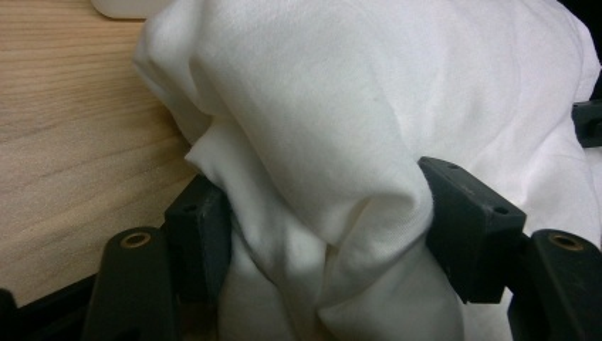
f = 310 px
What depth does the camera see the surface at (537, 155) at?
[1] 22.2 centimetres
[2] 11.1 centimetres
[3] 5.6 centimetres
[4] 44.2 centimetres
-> 2
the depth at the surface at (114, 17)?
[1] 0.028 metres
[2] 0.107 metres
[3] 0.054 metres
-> 2
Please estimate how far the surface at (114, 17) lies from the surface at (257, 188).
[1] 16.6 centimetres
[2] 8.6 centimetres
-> 2
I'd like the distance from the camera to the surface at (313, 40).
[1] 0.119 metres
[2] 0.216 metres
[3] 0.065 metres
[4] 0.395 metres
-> 3
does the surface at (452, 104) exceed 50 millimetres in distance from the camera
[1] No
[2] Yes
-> 2
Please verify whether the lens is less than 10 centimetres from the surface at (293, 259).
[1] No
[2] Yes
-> 2
